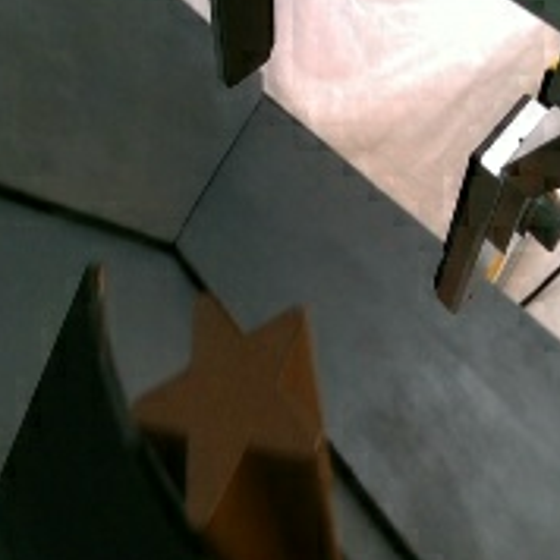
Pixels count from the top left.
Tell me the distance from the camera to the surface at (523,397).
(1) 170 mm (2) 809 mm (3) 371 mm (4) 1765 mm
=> (3)
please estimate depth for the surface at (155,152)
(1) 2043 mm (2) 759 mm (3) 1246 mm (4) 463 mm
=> (4)
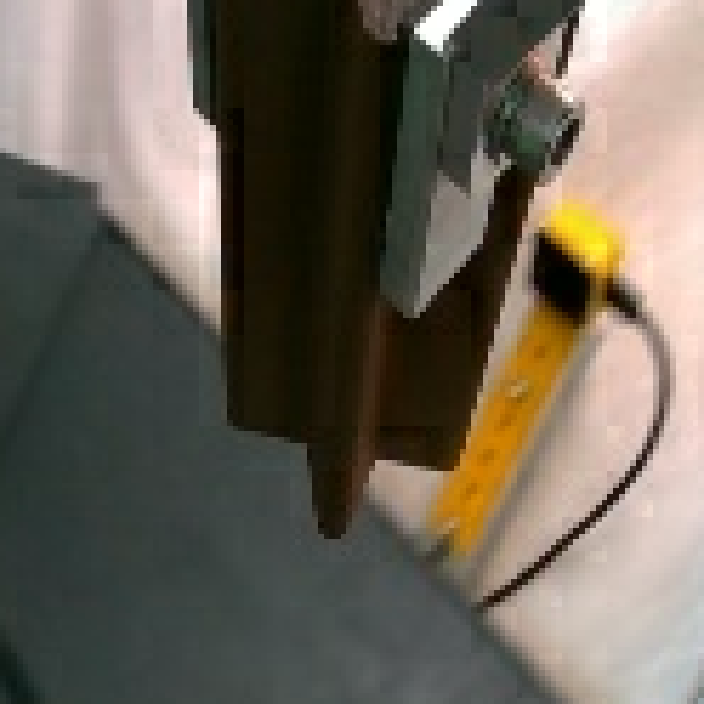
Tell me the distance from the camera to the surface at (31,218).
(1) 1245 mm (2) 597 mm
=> (2)
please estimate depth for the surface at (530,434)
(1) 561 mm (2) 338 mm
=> (1)
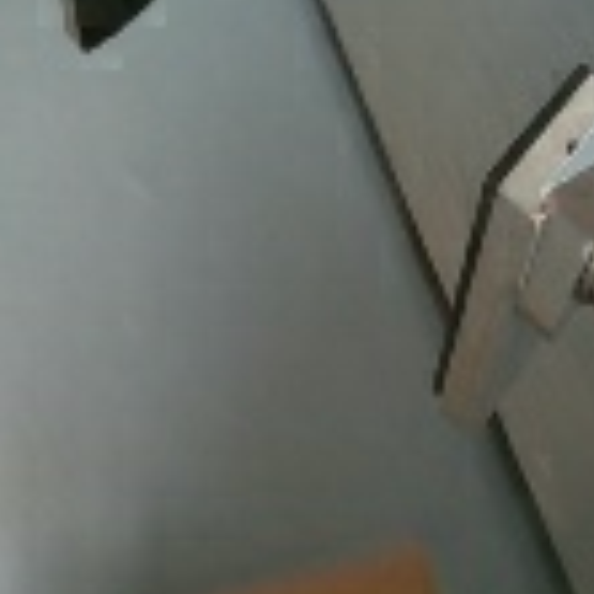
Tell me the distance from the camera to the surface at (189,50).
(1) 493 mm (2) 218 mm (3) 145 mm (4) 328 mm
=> (4)
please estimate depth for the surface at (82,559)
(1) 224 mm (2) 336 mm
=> (1)
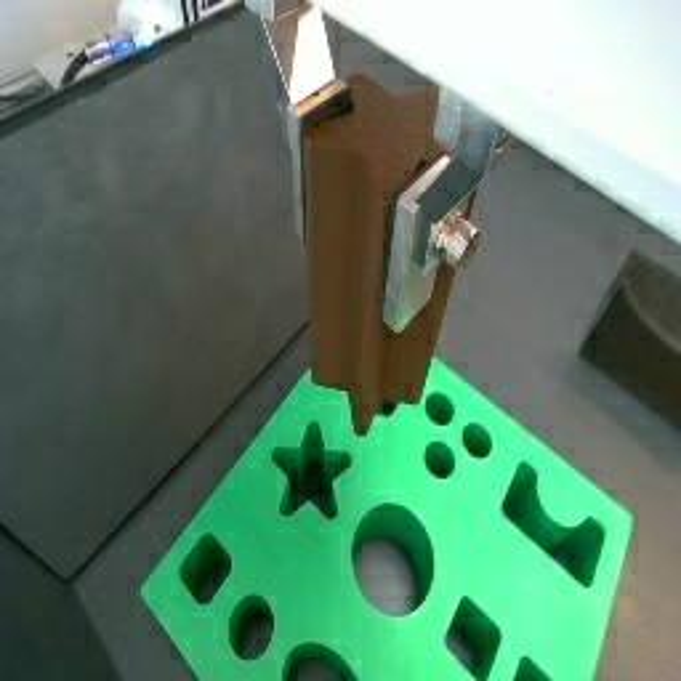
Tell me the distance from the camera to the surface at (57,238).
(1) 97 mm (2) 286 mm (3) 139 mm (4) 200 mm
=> (2)
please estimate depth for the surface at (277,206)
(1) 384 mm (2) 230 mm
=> (1)
